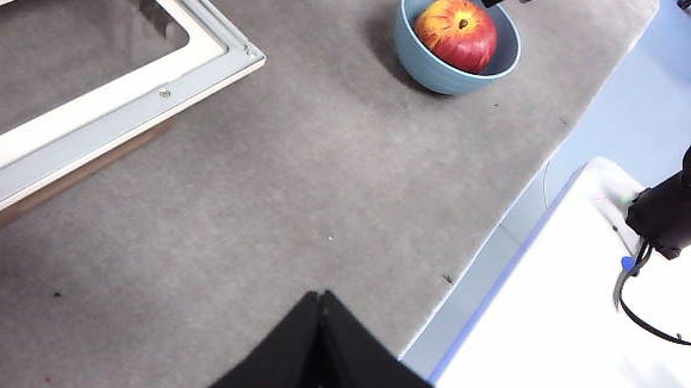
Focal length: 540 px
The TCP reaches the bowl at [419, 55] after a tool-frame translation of 85 millimetres right, 25 millimetres up and 369 millimetres forward.
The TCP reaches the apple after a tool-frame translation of 117 millimetres right, 42 millimetres up and 384 millimetres forward.
